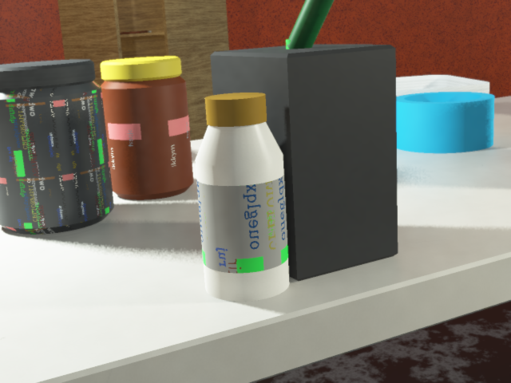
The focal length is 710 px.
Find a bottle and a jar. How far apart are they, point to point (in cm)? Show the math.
Bottle: pixel (242, 201), depth: about 34.2 cm
Jar: pixel (147, 127), depth: about 55.2 cm
Gap across the image: about 9.5 cm
Depth gap = 55.2 - 34.2 = 21.0 cm
Distance = sqrt(gap across the image^2 + depth gap^2) = sqrt(9.5^2 + 21.0^2) = 23.0 cm
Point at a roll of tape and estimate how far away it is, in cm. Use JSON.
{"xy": [445, 122], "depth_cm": 67.7}
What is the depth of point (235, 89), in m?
0.400
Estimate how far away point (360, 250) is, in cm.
39.2
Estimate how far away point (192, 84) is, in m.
2.532
